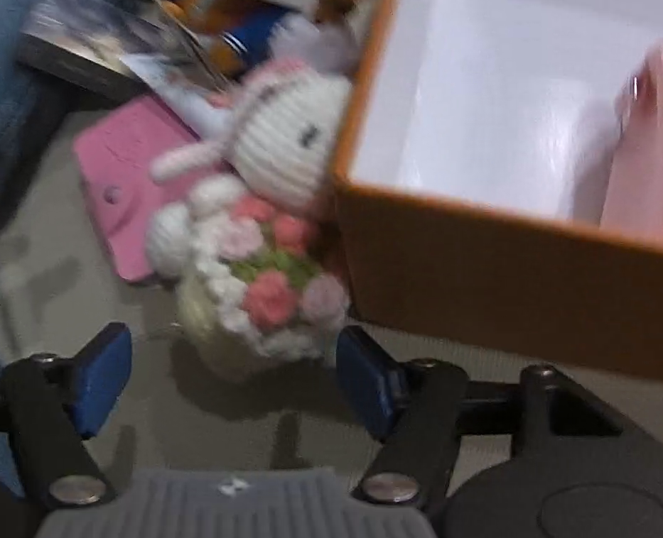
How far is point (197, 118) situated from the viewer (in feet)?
0.79

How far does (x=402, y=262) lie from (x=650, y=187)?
0.11m

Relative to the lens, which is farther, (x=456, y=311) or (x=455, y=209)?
(x=456, y=311)

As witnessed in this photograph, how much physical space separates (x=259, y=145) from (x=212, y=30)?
0.10m

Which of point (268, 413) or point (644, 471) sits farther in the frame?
point (268, 413)

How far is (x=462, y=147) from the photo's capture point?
25.1 centimetres

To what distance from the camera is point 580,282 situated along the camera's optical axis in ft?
0.45

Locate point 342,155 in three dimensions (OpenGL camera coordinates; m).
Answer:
(0.003, 0.027, -0.126)

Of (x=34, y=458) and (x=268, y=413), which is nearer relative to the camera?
(x=34, y=458)

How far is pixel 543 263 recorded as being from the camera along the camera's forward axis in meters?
0.13

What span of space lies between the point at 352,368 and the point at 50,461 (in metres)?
0.07

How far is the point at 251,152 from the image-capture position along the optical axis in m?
0.18

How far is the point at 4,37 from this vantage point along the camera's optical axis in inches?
9.70

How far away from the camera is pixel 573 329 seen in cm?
16.8

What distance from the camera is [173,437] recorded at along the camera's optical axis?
0.22 m

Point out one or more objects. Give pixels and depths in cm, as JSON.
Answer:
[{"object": "orange box", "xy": [530, 271], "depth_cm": 13.9}]

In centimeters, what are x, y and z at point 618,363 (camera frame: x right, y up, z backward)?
(11.5, -3.9, -18.8)

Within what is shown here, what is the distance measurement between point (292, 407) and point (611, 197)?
165 mm
